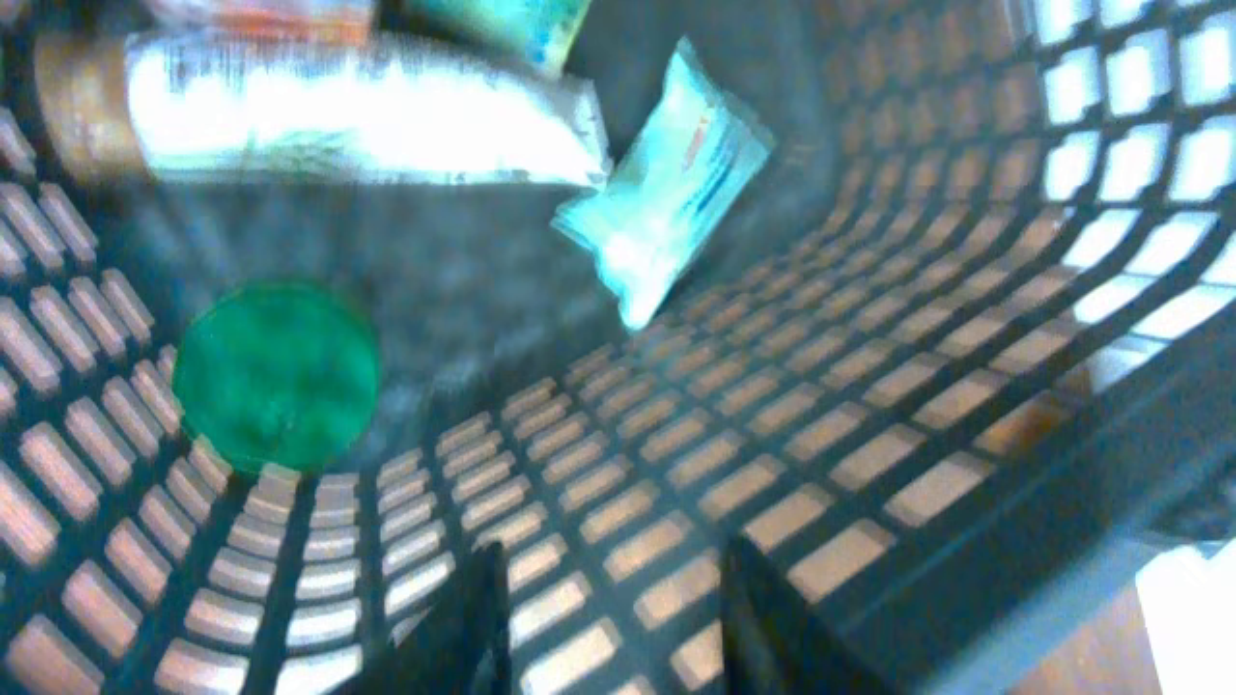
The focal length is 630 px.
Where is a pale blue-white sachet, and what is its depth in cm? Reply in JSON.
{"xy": [665, 184], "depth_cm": 31.6}
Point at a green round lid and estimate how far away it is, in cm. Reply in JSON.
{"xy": [277, 377], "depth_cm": 23.7}
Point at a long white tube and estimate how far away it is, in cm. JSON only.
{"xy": [331, 107], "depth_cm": 24.1}
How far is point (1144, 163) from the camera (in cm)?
23.5
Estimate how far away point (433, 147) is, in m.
0.263
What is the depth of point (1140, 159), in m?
0.236
